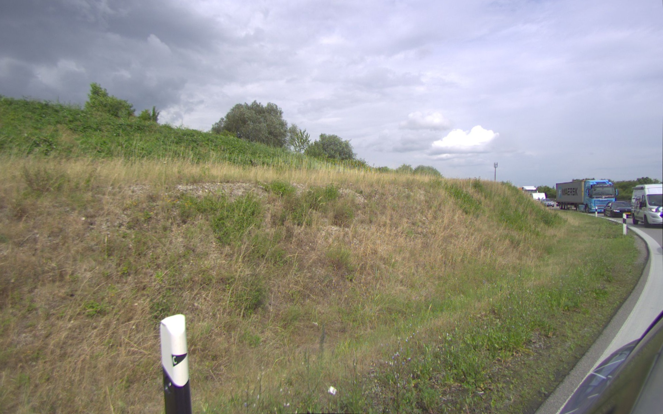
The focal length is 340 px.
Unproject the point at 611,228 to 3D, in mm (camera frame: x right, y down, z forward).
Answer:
(15800, 1381, 19030)

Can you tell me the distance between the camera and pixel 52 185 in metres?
5.68

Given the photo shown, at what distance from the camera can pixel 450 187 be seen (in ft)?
59.7

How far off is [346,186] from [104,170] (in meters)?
6.33

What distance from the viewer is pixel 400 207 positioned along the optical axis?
1080 centimetres

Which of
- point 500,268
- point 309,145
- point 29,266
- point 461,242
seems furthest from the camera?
point 309,145

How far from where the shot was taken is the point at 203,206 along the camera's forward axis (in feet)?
21.2

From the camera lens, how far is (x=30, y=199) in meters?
5.16

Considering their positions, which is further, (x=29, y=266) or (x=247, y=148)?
(x=247, y=148)

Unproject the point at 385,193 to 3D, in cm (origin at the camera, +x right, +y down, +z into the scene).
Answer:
(193, -32, 1134)

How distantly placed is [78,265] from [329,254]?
4052 millimetres

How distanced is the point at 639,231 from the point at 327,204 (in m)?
18.3

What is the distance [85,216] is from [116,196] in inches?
26.7

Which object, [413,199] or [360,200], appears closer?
[360,200]

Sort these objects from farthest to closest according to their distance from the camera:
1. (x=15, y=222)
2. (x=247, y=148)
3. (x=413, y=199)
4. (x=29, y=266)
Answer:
(x=247, y=148), (x=413, y=199), (x=15, y=222), (x=29, y=266)

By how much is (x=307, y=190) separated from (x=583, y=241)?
39.1 ft

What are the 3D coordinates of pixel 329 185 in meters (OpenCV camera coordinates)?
(0.06, -0.47, 9.52)

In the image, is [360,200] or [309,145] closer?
[360,200]

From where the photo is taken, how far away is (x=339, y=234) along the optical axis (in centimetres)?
767

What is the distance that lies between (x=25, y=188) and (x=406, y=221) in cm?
848

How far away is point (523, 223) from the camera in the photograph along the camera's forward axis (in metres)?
15.2

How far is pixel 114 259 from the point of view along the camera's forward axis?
484 cm

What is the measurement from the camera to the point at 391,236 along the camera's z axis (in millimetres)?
8792
